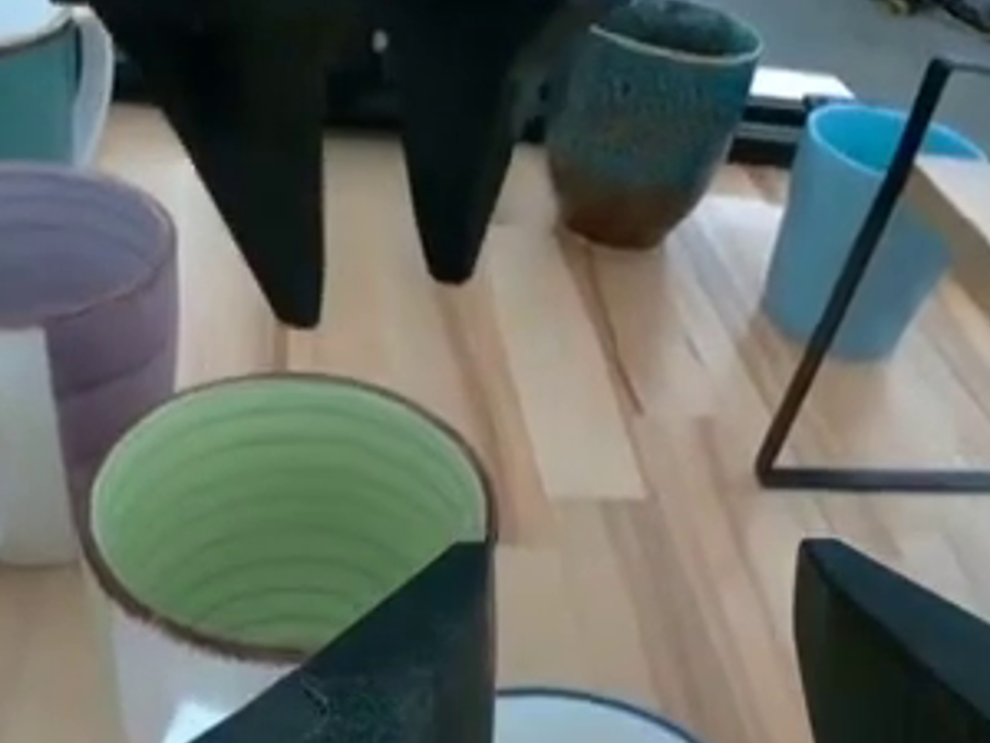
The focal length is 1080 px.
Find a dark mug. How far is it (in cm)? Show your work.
Location: (651, 120)
Edge pixels: (563, 94), (726, 148)
Span in the image = sqrt((726 - 563)^2 + (148 - 94)^2) = 172 px
Real span ≈ 8.4 cm
Depth = focal length * real span / span in the image = 1080 * 8.4 / 172 = 52.7 cm
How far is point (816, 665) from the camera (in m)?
0.099
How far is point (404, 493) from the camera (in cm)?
26.2
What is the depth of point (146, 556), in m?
0.239
